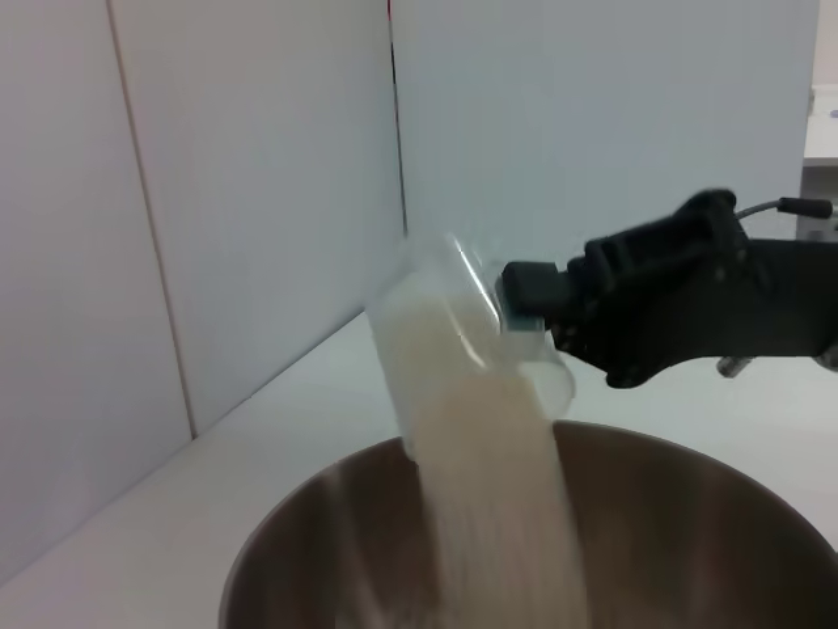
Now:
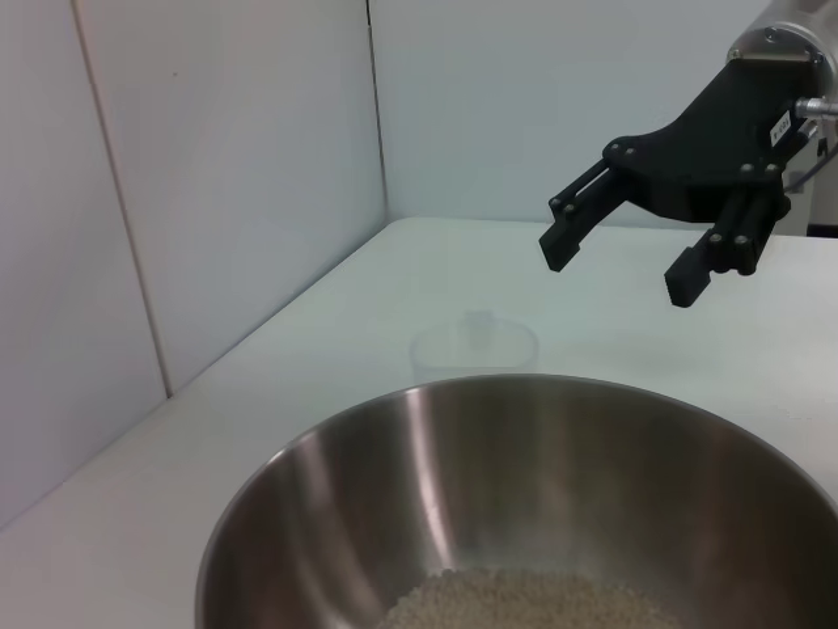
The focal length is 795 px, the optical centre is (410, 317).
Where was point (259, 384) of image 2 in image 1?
[280, 427]
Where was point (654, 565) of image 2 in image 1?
[654, 602]
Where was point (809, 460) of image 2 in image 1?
[809, 508]
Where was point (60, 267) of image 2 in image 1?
[100, 311]
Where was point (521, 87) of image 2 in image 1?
[535, 150]
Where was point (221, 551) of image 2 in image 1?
[245, 572]
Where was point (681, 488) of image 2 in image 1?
[680, 527]
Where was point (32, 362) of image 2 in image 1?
[69, 399]
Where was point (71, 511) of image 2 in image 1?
[99, 543]
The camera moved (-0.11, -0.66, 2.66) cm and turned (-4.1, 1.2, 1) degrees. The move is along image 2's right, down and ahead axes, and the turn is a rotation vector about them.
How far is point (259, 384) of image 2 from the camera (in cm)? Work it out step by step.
Same point in image 1: (280, 427)
Lens distortion: small
Corrected for the turn = (280, 427) rotated by (4.1, -1.2, -1) degrees = (265, 372)
Parallax in y = 372 - 384 = -12 px
Pixels from centre = 372 - 317 = 55 px
Depth = (focal length * move down - pixels from centre * move ahead) / parallax = (795 * (-0.66) - 55 * 2.66) / (-12) = (-524.7 - 146.3) / (-12) = -671 / (-12) = 55.9 cm
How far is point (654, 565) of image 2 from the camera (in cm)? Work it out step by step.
Same point in image 1: (654, 602)
Lens distortion: small
Corrected for the turn = (654, 602) rotated by (4.1, -1.2, -1) degrees = (635, 534)
Parallax in y = 534 - 565 = -31 px
Pixels from centre = 534 - 317 = 217 px
Depth = (focal length * move down - pixels from centre * move ahead) / parallax = (795 * (-0.66) - 217 * 2.66) / (-31) = (-524.7 - 577.22) / (-31) = -1101.92 / (-31) = 35.5 cm
